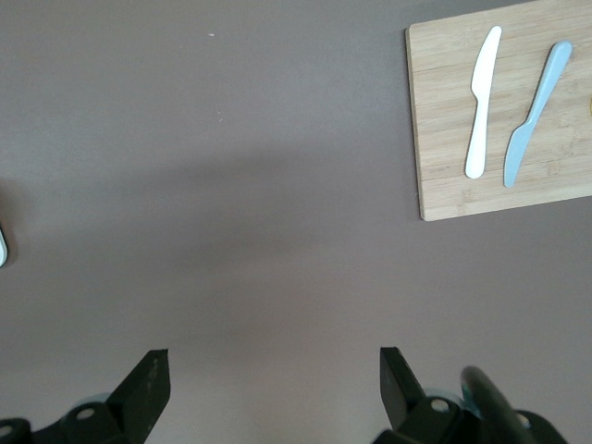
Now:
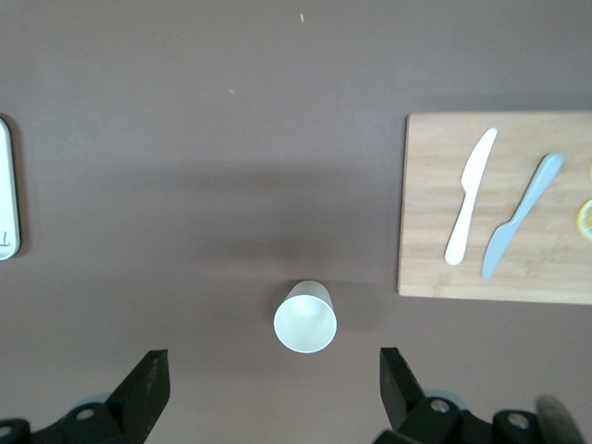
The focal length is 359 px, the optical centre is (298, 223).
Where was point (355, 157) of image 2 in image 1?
[357, 85]
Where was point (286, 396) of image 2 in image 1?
[325, 350]
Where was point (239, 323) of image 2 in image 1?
[264, 286]
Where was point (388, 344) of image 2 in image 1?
[420, 275]
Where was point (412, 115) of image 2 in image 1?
[410, 27]
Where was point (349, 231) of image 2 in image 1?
[362, 166]
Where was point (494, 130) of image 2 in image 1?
[498, 28]
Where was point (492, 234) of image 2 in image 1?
[509, 139]
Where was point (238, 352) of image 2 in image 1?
[268, 317]
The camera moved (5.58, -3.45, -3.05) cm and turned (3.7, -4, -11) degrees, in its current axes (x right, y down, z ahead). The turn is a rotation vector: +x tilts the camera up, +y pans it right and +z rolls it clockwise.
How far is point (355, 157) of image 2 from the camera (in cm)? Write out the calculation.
Match in image 1: (357, 85)
Lens distortion: small
With the camera's turn undone = (357, 85) rotated by (-3.7, 4, 11) degrees = (404, 125)
Parallax in x = 404 − 355 = 49 px
Pixels from centre = 404 − 298 = 106 px
Depth = (focal length × move right − pixels from centre × move ahead) ÷ parallax = (359 × 5.58 − 106 × (-3.05)) ÷ 49 = (2003.22 − (-323.3)) ÷ 49 = 2326.52 ÷ 49 = 47.5 cm
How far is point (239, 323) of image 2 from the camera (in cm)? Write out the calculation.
Match in image 1: (264, 286)
Lens distortion: small
With the camera's turn undone = (264, 286) rotated by (-3.7, 4, 11) degrees = (275, 304)
Parallax in x = 275 − 239 = 36 px
Pixels from centre = 275 − 298 = -23 px
Depth = (focal length × move right − pixels from centre × move ahead) ÷ parallax = (359 × 5.58 − (-23) × (-3.05)) ÷ 36 = (2003.22 − 70.15) ÷ 36 = 1933.07 ÷ 36 = 53.7 cm
